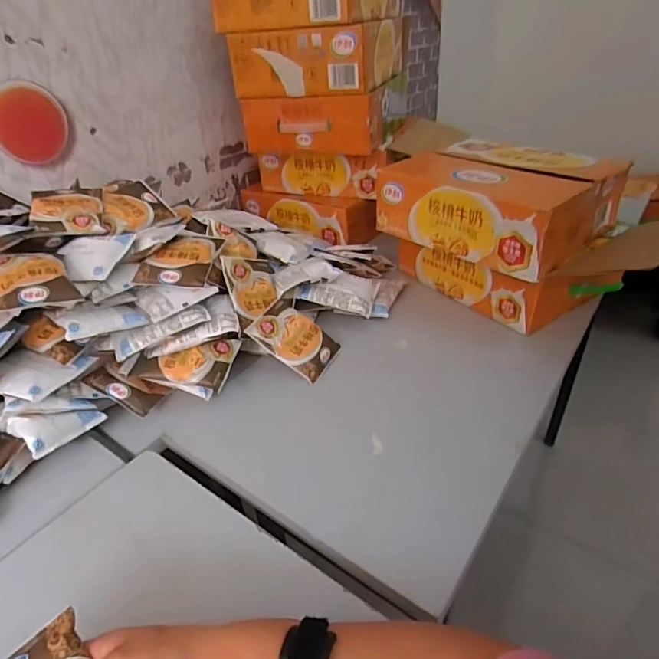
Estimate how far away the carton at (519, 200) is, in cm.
78.7
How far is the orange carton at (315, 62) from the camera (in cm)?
95.8
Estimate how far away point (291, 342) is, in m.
0.697
